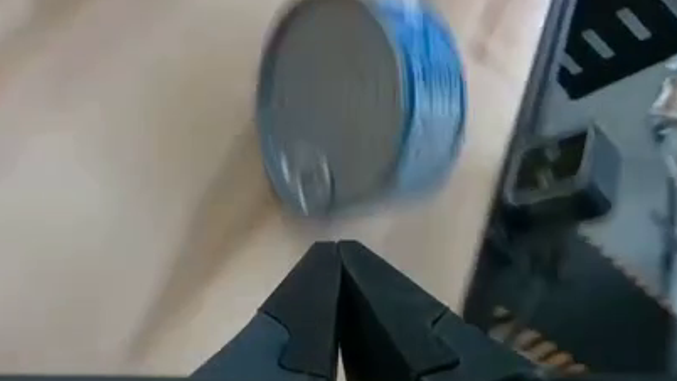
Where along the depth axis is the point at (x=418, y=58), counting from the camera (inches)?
About 6.6in from the camera.

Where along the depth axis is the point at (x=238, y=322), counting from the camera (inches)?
About 7.9in from the camera.

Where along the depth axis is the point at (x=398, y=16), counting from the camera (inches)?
About 6.8in from the camera.

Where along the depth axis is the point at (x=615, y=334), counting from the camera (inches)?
About 67.8in from the camera.

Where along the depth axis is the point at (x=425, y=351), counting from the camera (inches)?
About 2.5in from the camera.

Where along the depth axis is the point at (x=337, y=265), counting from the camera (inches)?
About 3.6in from the camera.

